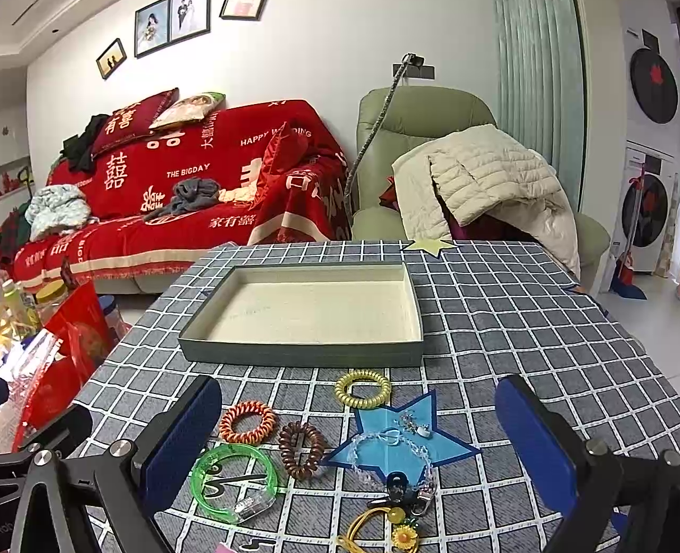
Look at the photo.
Depth estimate for the spot at (x=204, y=30), please. Report lengths in meters.
Looks like 1.61 m.
Give an estimate of the distance between the spot at (x=161, y=184) and the spot at (x=172, y=494). Report lengths in meters.
Looks like 2.10 m.
What's the distance to the spot at (x=172, y=494) from the camera position? Report lengths in meters.
The camera is 0.06 m from the spot at (x=172, y=494).
quick check: the spot at (x=379, y=177) or the spot at (x=586, y=431) closer to cam?
The spot at (x=586, y=431), by the look of it.
